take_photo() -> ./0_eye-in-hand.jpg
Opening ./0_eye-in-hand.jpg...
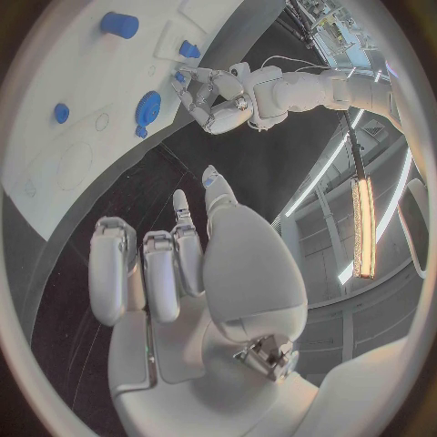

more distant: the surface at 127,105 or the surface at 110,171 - The surface at 110,171.
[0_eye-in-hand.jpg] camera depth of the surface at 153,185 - 721 mm.
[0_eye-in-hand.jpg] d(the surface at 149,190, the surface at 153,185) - 36 mm.
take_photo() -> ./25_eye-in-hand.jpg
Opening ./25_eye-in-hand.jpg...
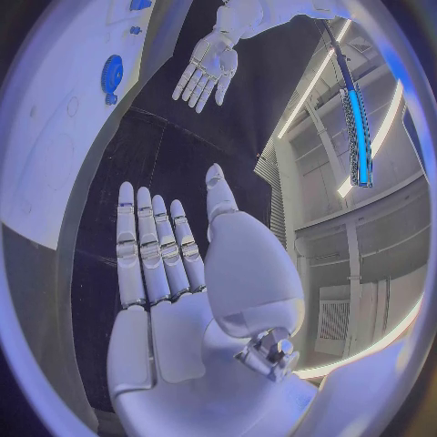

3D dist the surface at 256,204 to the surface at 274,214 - 360 mm.
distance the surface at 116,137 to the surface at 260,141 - 1102 mm.
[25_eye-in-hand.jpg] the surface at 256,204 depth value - 1085 mm.
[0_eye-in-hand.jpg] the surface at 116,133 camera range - 156 mm.
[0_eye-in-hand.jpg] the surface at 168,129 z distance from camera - 345 mm.
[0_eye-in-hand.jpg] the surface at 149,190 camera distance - 700 mm.
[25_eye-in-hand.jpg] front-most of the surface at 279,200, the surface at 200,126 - The surface at 200,126.
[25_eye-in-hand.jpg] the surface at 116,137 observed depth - 565 mm.
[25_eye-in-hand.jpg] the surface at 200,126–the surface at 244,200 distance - 590 mm.
